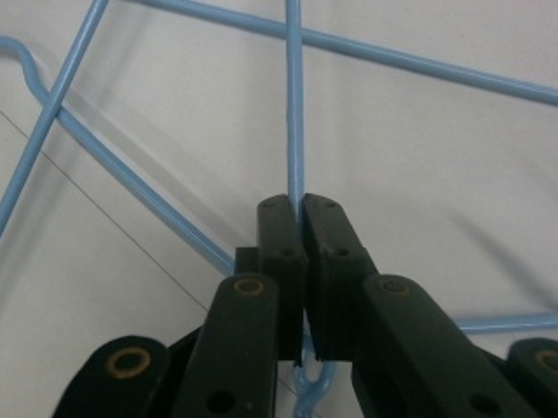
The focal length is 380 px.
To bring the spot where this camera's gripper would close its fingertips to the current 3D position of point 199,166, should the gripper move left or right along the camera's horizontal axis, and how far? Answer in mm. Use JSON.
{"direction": "left", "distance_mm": 31}

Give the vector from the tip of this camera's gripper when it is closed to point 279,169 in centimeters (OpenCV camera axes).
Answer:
(-0.3, -2.0, 1.9)

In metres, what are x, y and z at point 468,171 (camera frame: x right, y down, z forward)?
(0.063, -0.013, 0.129)

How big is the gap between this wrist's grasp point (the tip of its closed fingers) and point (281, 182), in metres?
0.024

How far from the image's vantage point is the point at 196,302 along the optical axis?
0.418ft

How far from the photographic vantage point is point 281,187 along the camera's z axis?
5.14 inches

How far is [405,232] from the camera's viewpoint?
0.418 ft

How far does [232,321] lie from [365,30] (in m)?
0.117

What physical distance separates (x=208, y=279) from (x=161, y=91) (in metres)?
0.070

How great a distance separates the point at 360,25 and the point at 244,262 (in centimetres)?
10.0

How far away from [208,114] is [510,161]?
10.4cm

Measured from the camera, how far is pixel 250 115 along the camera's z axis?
134mm

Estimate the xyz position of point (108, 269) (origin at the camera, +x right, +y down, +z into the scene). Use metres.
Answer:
(-0.059, 0.021, 0.129)

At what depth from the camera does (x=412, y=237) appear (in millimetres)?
127

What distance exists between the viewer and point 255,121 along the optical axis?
0.438 feet

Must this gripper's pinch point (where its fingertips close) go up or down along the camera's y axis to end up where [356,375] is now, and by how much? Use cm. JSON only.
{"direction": "down", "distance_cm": 2.7}

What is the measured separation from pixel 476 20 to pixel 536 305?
98 millimetres

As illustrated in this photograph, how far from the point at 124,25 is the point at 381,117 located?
0.101 m

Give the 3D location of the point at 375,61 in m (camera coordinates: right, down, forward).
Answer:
(0.034, -0.052, 0.134)

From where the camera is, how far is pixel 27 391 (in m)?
0.125

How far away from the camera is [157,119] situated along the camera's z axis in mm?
135

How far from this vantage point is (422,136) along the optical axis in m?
0.131
